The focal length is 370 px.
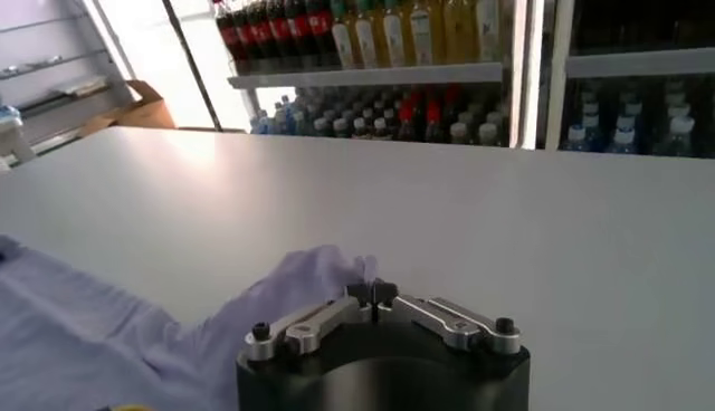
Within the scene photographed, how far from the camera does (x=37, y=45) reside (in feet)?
7.810

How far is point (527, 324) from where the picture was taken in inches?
7.11

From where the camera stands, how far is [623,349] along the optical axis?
160mm

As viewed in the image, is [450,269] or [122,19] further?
[122,19]

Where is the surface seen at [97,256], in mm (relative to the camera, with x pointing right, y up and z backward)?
(-246, -46, -338)

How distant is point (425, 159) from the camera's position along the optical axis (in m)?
0.342

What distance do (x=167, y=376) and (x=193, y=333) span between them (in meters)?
0.027

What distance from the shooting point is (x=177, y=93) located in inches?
96.53

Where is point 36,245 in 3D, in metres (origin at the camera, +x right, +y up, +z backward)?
(-0.347, -0.040, -0.387)

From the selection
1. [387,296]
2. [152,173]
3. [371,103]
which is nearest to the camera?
[387,296]

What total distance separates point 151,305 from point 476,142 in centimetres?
79.3

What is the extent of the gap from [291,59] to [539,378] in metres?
1.062

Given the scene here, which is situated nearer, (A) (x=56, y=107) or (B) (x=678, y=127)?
(B) (x=678, y=127)

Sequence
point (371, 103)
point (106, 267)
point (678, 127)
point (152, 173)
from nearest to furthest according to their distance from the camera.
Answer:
point (106, 267) → point (152, 173) → point (678, 127) → point (371, 103)

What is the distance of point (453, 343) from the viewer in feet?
0.515

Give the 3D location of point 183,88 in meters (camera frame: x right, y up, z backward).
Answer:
(-1.168, 0.777, -2.389)

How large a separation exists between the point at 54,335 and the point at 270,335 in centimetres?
20.4

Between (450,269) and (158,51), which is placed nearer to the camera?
(450,269)

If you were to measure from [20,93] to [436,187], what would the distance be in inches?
123.83

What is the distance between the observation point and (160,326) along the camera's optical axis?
24.1cm

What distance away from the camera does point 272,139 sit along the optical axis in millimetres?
480

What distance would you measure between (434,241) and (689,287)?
13.2 centimetres

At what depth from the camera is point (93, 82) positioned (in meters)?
2.623
